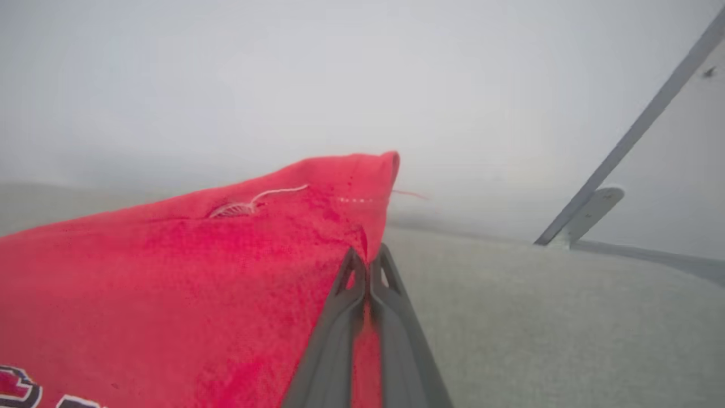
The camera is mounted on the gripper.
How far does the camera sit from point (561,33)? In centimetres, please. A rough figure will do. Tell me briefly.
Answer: The range from the camera to point (561,33) is 22 centimetres.
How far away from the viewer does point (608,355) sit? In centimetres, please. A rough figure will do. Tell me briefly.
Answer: The distance from the camera to point (608,355) is 22 centimetres.
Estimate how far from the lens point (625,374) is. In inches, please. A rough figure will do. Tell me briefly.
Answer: Relative to the camera, point (625,374) sits at a depth of 8 inches.
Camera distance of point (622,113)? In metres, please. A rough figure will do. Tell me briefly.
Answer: Looking through the camera, point (622,113) is about 0.26 metres away.
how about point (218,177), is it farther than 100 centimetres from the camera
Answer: no
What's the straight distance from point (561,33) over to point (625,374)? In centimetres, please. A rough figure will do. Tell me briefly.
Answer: A straight line from point (561,33) to point (625,374) would be 28 centimetres long.
